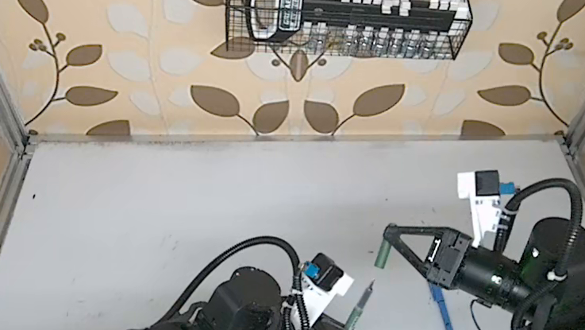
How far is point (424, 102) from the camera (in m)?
1.186
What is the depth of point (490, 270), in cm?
65.0
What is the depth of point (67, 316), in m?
0.978
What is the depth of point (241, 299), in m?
0.578
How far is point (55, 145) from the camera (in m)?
1.231
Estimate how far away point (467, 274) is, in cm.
65.9
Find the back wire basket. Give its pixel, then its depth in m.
(348, 6), 0.840 m
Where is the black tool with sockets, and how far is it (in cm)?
(371, 17), 84.3 cm
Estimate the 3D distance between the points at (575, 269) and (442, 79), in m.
0.661
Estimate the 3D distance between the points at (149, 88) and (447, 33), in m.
0.580
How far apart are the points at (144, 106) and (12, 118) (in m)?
0.276
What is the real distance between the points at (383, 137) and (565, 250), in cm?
71.5
